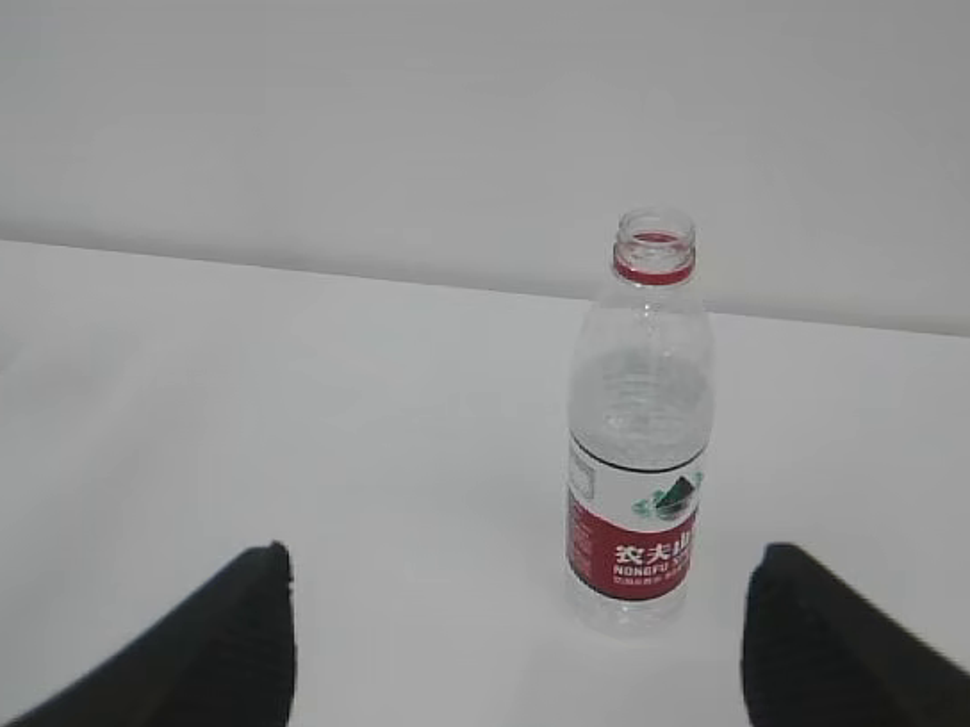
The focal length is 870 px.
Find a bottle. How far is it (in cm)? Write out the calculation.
Pixel: (642, 401)
Endpoints: (569, 419), (709, 422)
Size in pixels = √((709 − 569)² + (422 − 419)²) = 140 px
True size ≈ 5.9 cm
Depth = focal length × true size ÷ size in pixels = 870 × 5.9 ÷ 140 = 36.7 cm
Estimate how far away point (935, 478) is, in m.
0.53
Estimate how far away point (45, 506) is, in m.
0.53
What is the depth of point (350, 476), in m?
0.54
